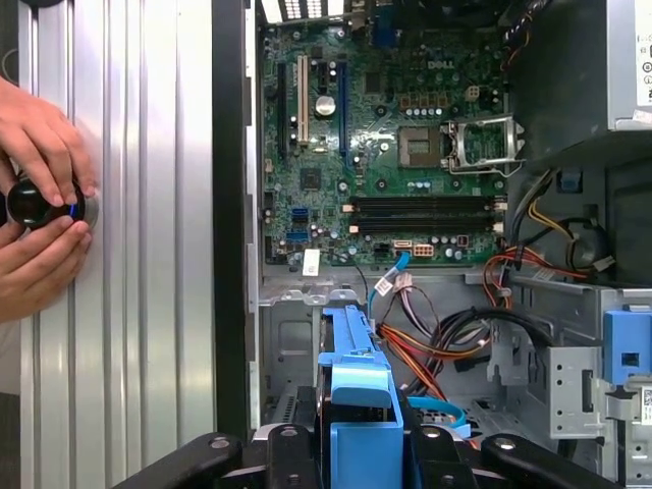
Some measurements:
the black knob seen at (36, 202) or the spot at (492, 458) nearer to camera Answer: the spot at (492, 458)
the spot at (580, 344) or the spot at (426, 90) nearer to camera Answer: the spot at (580, 344)
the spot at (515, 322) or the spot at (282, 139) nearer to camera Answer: the spot at (515, 322)
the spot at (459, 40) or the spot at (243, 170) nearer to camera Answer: the spot at (243, 170)
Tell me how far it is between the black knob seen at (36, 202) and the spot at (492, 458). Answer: approx. 436 millimeters
